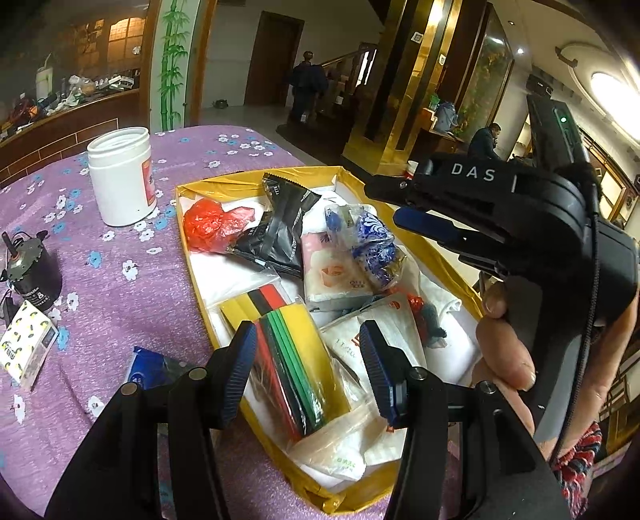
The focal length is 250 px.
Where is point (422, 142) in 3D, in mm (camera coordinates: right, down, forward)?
(1149, -1195, 2057)

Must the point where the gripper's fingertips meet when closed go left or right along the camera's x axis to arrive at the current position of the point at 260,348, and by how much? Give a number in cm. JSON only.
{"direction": "left", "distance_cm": 2.8}

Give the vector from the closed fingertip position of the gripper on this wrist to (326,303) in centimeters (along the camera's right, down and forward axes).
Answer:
(1.5, -0.2, 6.6)

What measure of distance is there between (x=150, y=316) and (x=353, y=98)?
3.460 meters

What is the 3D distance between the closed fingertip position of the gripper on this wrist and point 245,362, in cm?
4.5

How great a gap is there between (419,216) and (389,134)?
1.900m

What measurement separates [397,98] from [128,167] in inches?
76.93

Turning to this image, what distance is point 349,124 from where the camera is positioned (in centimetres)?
248.2

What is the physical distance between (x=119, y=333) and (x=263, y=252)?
14.8cm

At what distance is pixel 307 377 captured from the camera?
0.429 ft

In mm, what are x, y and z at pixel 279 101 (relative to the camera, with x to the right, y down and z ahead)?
(-563, -3217, 4152)

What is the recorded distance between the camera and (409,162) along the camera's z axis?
6.918 feet

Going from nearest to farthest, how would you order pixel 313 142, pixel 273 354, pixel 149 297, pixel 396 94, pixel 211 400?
pixel 211 400
pixel 273 354
pixel 149 297
pixel 396 94
pixel 313 142

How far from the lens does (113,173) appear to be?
19.2 cm

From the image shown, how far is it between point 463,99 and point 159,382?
10.882 feet

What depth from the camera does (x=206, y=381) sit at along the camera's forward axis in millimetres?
72

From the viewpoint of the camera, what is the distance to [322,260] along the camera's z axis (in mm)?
214

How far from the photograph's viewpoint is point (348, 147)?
2.046 metres

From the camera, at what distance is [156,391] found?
67 mm

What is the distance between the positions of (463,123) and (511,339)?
3617 mm

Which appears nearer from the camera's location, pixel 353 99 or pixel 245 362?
pixel 245 362

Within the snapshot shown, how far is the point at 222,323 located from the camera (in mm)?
184

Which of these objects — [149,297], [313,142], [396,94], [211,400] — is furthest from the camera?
[313,142]

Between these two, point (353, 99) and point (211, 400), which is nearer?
point (211, 400)

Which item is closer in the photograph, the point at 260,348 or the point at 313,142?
the point at 260,348

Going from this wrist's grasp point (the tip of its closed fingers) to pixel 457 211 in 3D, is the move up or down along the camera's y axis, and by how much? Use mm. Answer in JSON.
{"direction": "up", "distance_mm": 59}

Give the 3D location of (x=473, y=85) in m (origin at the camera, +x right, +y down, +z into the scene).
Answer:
(2.054, -2.179, 1.911)
